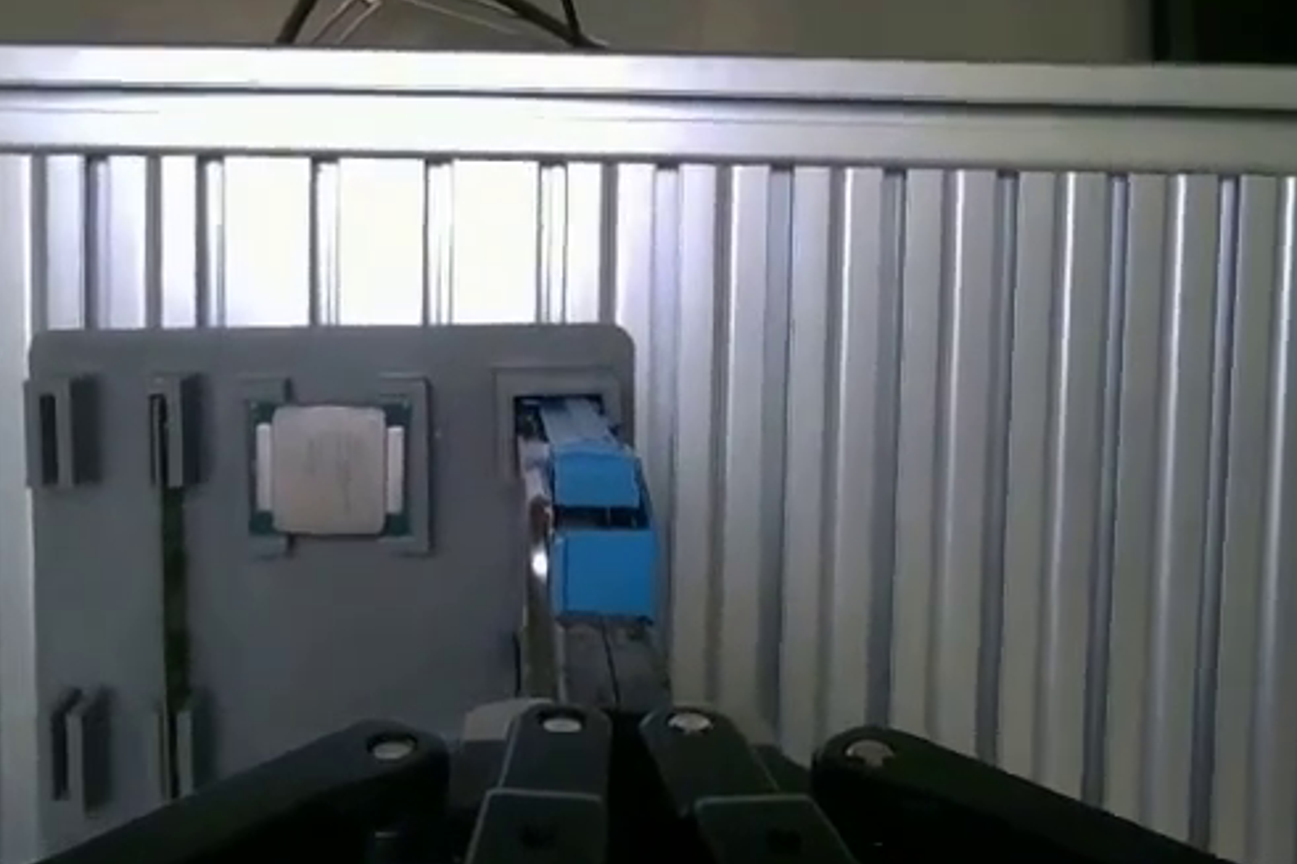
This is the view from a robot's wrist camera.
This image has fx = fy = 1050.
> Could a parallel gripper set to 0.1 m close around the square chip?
yes
